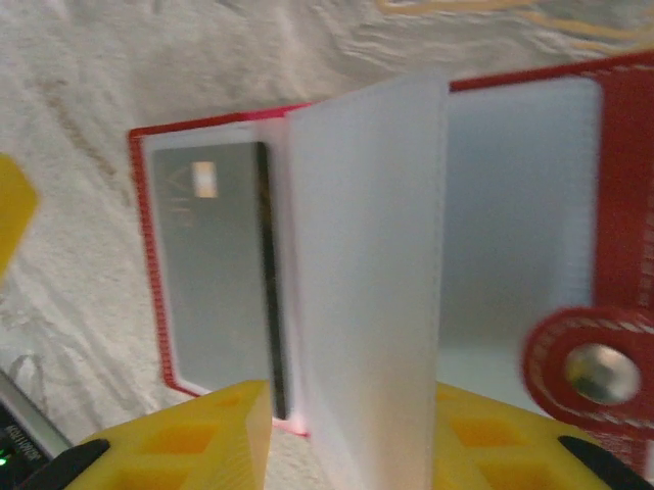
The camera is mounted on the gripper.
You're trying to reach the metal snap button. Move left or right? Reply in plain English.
Right, that's it.
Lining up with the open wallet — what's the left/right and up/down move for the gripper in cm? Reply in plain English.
Roughly 6.2 cm left and 0.7 cm up.
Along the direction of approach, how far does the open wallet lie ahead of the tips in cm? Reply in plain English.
About 6.1 cm.
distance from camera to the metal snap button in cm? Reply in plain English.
Estimated at 6.6 cm.
